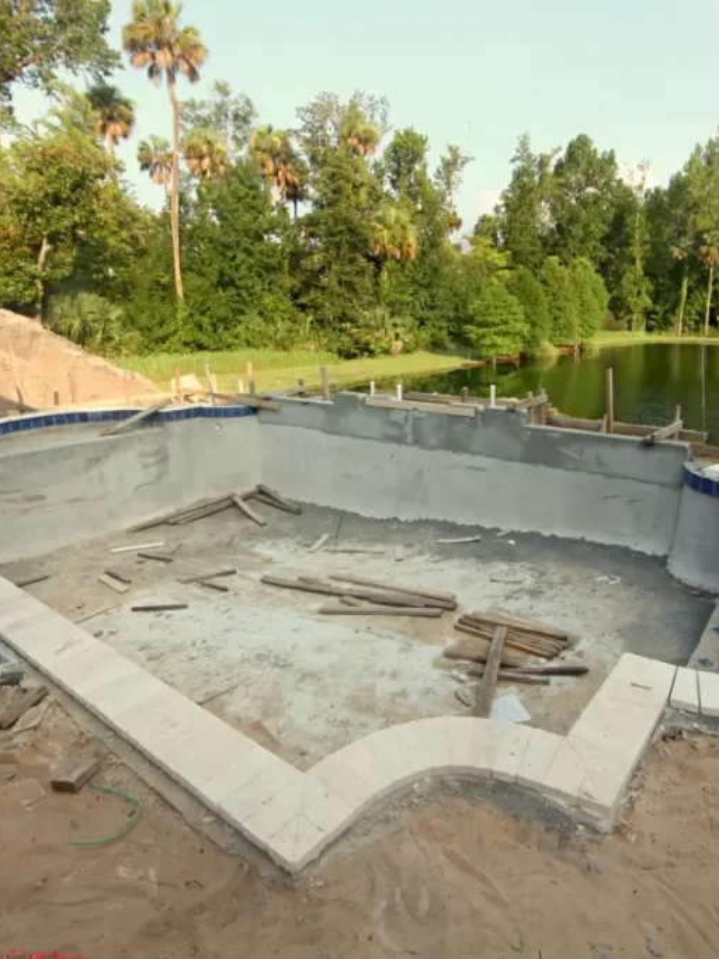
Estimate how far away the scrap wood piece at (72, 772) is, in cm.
313.1
